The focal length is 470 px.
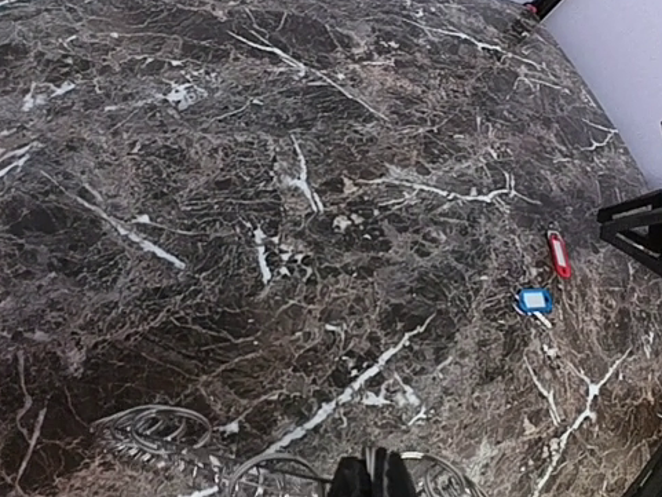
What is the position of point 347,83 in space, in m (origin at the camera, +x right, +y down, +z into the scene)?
(0.014, -0.155, 0.425)

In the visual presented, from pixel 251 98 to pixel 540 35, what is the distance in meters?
0.613

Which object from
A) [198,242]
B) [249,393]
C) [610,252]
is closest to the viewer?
[249,393]

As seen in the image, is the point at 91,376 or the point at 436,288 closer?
the point at 91,376

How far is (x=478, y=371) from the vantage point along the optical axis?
0.345 m

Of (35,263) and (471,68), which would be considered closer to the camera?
(35,263)

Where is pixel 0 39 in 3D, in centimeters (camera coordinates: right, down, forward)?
(-26.6, -16.0, 28.7)

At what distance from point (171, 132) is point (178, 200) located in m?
0.056

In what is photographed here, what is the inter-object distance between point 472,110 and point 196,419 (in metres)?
0.425

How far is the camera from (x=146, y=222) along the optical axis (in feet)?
0.941

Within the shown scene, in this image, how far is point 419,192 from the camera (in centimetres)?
40.1

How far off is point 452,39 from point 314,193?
0.349 metres

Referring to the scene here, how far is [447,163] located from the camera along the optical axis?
43.6 cm

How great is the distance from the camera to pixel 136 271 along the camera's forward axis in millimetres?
271

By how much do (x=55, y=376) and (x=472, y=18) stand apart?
0.674m

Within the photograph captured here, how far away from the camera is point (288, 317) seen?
0.988 ft

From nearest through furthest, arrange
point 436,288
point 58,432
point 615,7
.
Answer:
point 58,432
point 436,288
point 615,7

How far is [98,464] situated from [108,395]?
0.039m

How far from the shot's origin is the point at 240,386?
26.9cm

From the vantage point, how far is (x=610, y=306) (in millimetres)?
459

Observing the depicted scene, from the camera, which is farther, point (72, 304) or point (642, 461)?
point (642, 461)

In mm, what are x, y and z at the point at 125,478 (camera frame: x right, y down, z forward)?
(-111, 124, 218)

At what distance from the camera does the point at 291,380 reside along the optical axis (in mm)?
283
